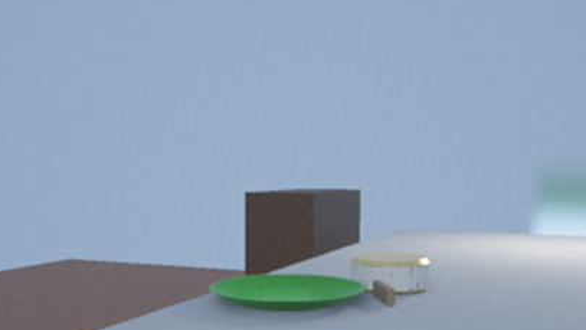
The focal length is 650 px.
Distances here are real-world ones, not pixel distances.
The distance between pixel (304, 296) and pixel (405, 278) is 10.6 centimetres.
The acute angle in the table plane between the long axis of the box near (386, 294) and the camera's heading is 9°.
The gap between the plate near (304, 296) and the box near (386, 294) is 1.2 centimetres.
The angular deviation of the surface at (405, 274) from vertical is 0°.
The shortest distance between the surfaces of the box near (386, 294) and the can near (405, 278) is 0.7 centimetres.
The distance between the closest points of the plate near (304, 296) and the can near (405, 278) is 1.2 centimetres.
